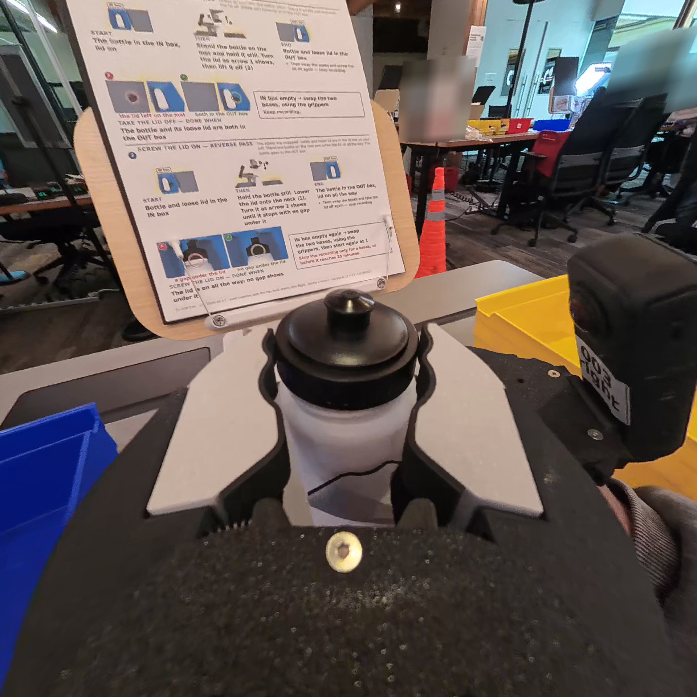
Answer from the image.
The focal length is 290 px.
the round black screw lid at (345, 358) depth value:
11 cm.
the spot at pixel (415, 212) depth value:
355 cm.
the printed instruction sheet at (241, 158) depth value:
31 cm.
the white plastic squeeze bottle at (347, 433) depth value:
13 cm.
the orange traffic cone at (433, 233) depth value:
187 cm.
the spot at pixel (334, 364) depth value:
11 cm.
